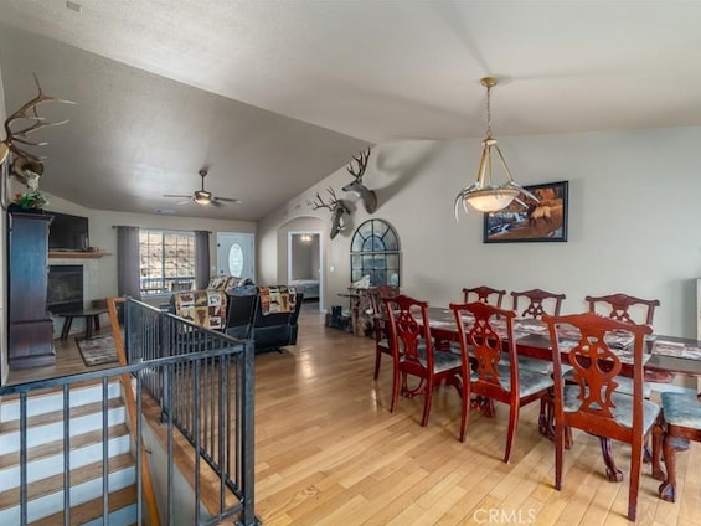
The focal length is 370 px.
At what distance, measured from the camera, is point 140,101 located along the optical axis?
4.49m

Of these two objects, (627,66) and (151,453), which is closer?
(627,66)

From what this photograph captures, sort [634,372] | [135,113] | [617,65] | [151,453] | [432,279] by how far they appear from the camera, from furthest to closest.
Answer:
1. [432,279]
2. [135,113]
3. [151,453]
4. [617,65]
5. [634,372]

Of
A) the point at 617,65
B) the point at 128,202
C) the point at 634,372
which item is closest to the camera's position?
the point at 634,372

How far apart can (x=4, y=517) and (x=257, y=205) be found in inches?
267

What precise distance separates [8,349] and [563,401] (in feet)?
17.1

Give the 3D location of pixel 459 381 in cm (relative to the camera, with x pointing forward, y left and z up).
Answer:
(309, -92, -100)

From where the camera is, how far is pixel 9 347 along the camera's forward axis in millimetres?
4018

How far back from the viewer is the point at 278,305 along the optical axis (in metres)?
4.93

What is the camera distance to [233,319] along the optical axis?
461 cm

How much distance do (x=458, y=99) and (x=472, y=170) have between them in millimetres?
1892

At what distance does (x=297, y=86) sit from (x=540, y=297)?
3.18 m

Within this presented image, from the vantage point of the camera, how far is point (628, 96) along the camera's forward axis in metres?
2.93

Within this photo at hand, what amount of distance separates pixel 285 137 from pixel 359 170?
154cm

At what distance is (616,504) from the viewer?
2.01 m

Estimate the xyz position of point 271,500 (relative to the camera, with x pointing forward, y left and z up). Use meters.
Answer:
(2.12, 0.45, -1.35)

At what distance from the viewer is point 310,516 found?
198 centimetres

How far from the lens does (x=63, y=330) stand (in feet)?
19.3

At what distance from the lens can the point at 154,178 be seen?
6.56 metres

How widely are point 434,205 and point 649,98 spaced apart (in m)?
3.03

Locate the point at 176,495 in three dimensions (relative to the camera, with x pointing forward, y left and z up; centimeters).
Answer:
(270, 125, -167)

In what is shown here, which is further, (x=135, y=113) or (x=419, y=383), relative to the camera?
(x=135, y=113)
